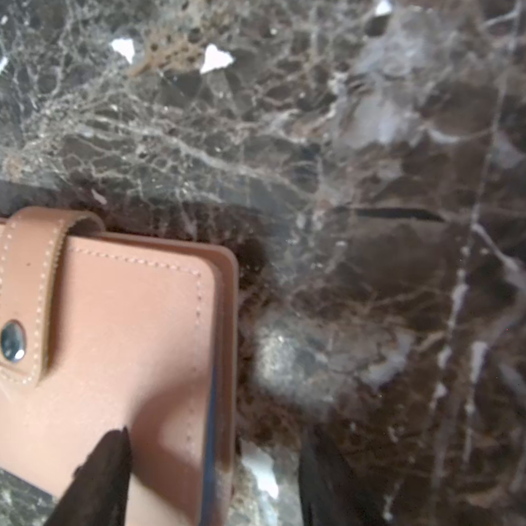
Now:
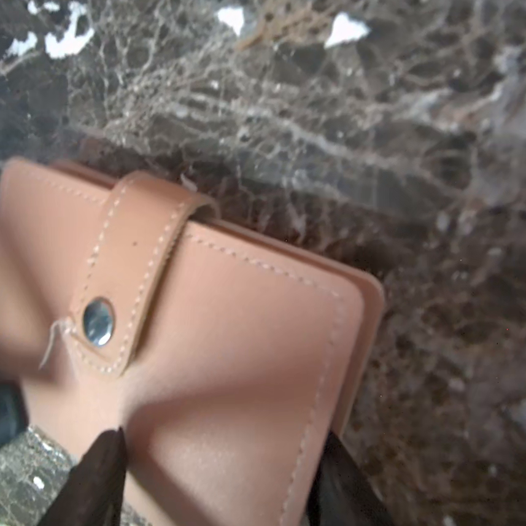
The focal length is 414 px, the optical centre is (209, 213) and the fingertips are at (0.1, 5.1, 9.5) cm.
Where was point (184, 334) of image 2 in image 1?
[85, 335]
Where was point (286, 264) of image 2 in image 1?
[156, 256]
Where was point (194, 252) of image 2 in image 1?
[81, 261]
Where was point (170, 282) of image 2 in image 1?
[66, 291]
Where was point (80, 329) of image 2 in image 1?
[0, 354]
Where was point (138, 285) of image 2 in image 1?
[37, 297]
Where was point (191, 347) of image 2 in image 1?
[93, 345]
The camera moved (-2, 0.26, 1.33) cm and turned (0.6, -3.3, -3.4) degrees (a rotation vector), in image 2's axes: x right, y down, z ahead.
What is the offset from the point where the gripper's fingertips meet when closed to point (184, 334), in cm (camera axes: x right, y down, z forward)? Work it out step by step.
Match in image 1: (85, 335)
Lens distortion: small
Without the rotation = (85, 335) rotated by (-0.6, 3.3, 3.4) degrees = (103, 331)
Parallax in x = 103 - 184 = -81 px
Pixels from centre = 103 - 209 = -106 px
Depth = (focal length × move right - pixels from centre × move ahead) / parallax = (414 × (-2) - (-106) × 1.33) / (-81) = (-828 - (-140.98)) / (-81) = -687.02 / (-81) = 8.5 cm
Right of the camera ≈ -0.5 cm
Down from the camera ≈ 2.3 cm
Offset = (right, down, depth) - fingertips = (-0.5, 2.3, 8.5) - (0.1, 5.1, 9.5) = (-0.6, -2.8, -1.0) cm
If I closed now, would that point be between the fingertips? no
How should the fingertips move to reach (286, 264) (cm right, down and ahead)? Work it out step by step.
Match in image 1: (156, 256)
Lens distortion: small
Without the rotation = (156, 256) rotated by (-0.6, 3.3, 3.4) degrees = (177, 258)
Parallax in x = 177 - 286 = -109 px
Pixels from centre = 177 - 209 = -32 px
Depth = (focal length × move right - pixels from centre × move ahead) / parallax = (414 × (-2) - (-32) × 1.33) / (-109) = (-828 - (-42.56)) / (-109) = -785.44 / (-109) = 7.2 cm
Right of the camera = (x - centre x) × depth / focal length = (286 - 209) × 7.2 / 414 = 1.3 cm
Down from the camera = (y - centre y) × depth / focal length = (264 - 213) × 7.2 / 414 = 0.9 cm
Offset = (right, down, depth) - fingertips = (1.3, 0.9, 7.2) - (0.1, 5.1, 9.5) = (1.2, -4.2, -2.3) cm
If I closed now, would that point be between the fingertips? no
